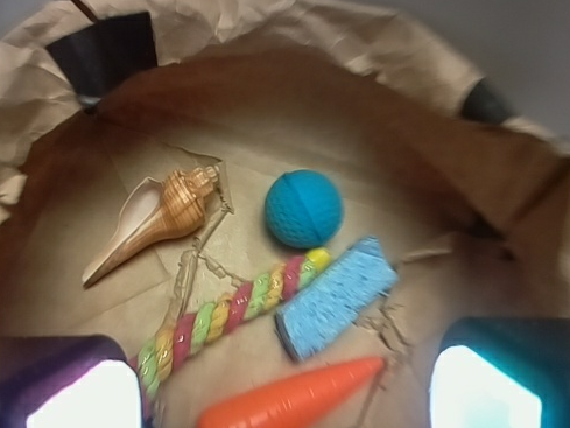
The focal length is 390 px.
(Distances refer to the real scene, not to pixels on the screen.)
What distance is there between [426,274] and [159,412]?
0.533ft

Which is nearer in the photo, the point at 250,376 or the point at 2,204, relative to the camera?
the point at 2,204

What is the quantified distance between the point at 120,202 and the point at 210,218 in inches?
2.10

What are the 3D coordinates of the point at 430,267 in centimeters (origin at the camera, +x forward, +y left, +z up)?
(22.7, -8.6, -3.1)

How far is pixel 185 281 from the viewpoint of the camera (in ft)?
0.690

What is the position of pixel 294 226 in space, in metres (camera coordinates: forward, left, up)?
(0.206, -0.005, -0.007)

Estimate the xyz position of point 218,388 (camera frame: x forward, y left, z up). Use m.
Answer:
(0.189, 0.033, -0.088)

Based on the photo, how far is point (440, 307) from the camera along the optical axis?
0.216 metres

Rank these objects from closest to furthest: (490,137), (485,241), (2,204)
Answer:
(2,204), (490,137), (485,241)

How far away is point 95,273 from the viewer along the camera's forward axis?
201 mm

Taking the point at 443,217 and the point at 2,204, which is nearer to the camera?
the point at 2,204

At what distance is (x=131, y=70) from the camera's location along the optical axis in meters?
0.151

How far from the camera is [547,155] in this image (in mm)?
151

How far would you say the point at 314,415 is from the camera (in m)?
0.179

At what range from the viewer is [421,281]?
22.3 cm

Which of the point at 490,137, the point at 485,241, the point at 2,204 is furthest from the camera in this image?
the point at 485,241

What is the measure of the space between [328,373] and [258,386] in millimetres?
35

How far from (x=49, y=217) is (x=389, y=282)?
7.72 inches

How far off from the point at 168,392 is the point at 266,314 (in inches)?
2.48

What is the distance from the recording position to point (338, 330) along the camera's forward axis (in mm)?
200

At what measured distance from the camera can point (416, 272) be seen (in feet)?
0.741

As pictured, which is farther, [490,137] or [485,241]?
[485,241]

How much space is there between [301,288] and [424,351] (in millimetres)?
75
